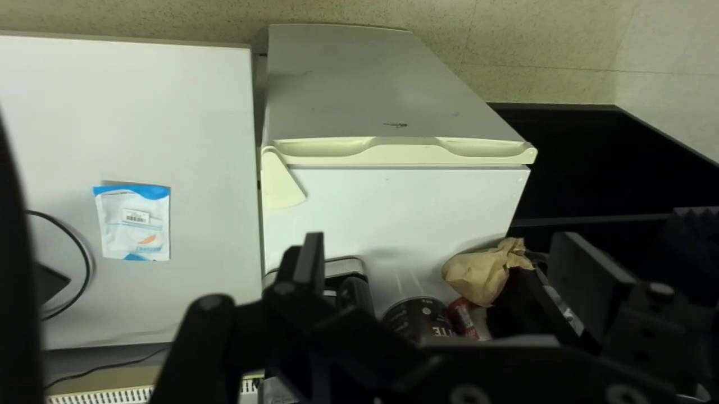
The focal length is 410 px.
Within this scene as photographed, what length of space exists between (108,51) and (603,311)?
31.01 inches

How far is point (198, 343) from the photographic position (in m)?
0.094

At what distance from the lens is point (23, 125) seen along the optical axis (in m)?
0.733

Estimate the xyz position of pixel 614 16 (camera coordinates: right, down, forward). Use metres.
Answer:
(0.835, -0.611, 1.352)

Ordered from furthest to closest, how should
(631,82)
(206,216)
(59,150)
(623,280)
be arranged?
(631,82) > (206,216) > (59,150) > (623,280)

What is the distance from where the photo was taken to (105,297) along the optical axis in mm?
1000

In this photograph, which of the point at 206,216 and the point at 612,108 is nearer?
the point at 206,216

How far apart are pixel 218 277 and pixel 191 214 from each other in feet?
0.648

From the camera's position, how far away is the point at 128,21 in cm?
117.8

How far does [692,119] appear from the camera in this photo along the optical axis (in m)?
1.623

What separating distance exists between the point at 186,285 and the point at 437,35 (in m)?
1.047

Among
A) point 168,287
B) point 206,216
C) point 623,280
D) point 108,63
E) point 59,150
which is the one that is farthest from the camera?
point 168,287

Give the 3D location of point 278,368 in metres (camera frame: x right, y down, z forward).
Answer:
(-0.023, 0.047, 0.117)

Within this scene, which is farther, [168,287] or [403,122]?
[168,287]

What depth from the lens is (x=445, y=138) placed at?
2.258 ft

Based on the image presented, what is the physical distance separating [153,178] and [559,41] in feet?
4.287

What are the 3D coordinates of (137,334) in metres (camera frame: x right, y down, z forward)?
(-0.587, 0.348, 1.091)

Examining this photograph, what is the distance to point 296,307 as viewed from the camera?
4.30 inches

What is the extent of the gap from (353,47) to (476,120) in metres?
0.480

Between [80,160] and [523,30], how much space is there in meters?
1.294

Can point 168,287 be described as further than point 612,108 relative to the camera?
No

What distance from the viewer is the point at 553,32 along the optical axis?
135.8cm

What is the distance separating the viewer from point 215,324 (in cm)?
10.1
